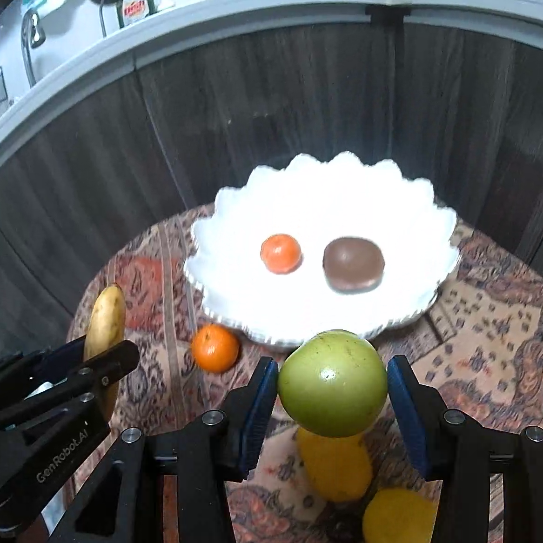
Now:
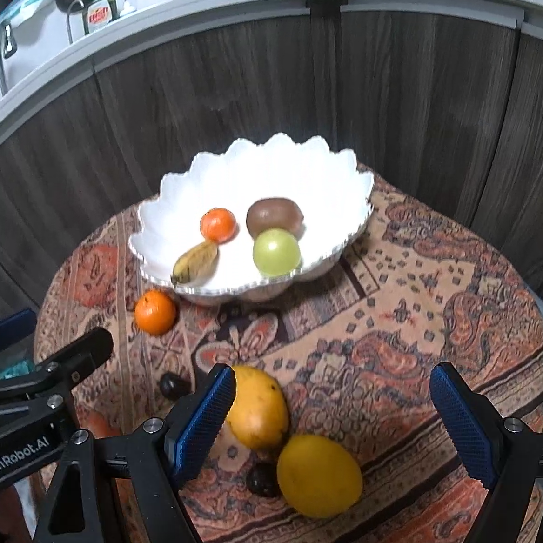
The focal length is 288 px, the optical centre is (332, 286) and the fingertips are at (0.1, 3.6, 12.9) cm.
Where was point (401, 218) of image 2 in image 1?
[473, 257]
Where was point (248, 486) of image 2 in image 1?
[325, 534]
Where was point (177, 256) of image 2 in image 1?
[235, 285]
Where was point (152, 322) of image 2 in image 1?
[214, 361]
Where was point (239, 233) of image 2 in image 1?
[303, 264]
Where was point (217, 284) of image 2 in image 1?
[286, 322]
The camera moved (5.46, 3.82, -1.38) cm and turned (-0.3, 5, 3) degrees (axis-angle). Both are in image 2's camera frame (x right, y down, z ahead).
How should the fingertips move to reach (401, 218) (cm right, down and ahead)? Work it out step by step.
In image 1: (473, 257)
Lens distortion: too large to triangulate
Depth ≈ 34.3 cm
Right of the camera ≈ 8.6 cm
Down from the camera ≈ -8.4 cm
From the fingertips = (right, down, depth) - fingertips = (8.6, -8.4, 34.3) - (0.1, 3.6, 12.9) = (8.5, -12.0, 21.4) cm
Between the fingers? no
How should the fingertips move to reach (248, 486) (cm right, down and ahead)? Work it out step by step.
In image 1: (325, 534)
Lens distortion: too large to triangulate
Depth ≈ 16.6 cm
Right of the camera ≈ -6.1 cm
Down from the camera ≈ 14.6 cm
From the fingertips = (right, down, depth) - fingertips = (-6.1, 14.6, 16.6) - (0.1, 3.6, 12.9) = (-6.2, 11.0, 3.7) cm
Between the fingers? no
